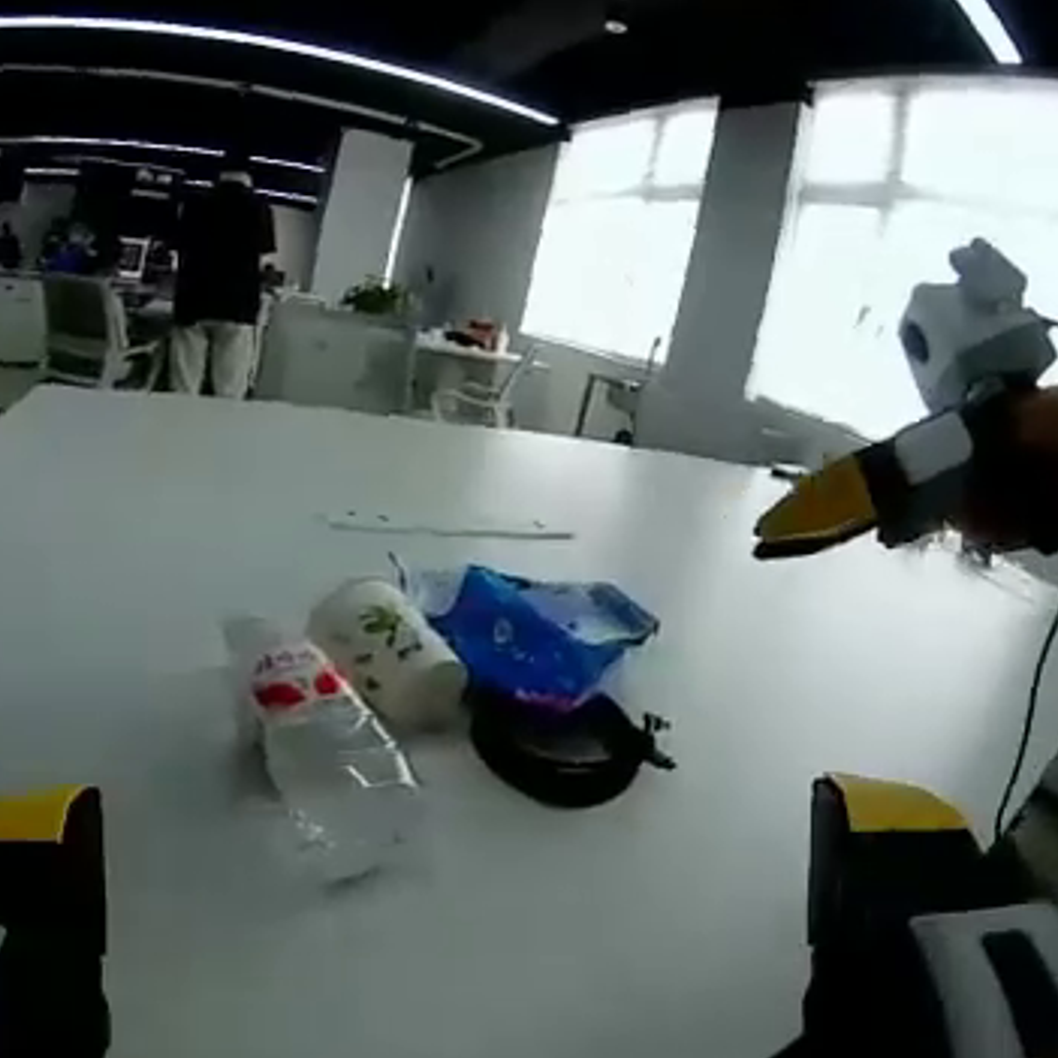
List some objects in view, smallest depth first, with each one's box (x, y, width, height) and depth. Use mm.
- clear plastic bottle: [226, 618, 196, 265], 259 mm
- black tape roll: [467, 690, 208, 118], 355 mm
- white paper cup: [307, 579, 160, 150], 355 mm
- blue plastic package: [404, 564, 256, 144], 409 mm
- office chair: [42, 277, 121, 115], 2375 mm
- office chair: [431, 347, 106, 81], 3137 mm

